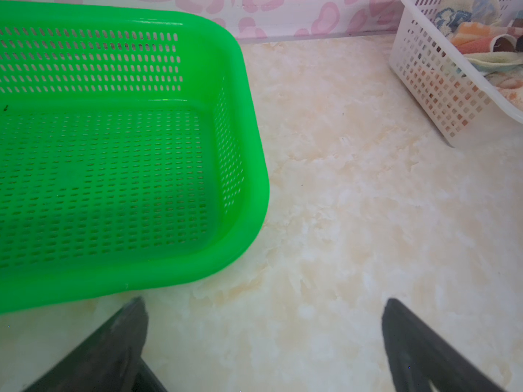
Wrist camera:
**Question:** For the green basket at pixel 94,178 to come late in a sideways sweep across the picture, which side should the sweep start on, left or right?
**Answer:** right

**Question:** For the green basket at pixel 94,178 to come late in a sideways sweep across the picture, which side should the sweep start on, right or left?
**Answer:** right

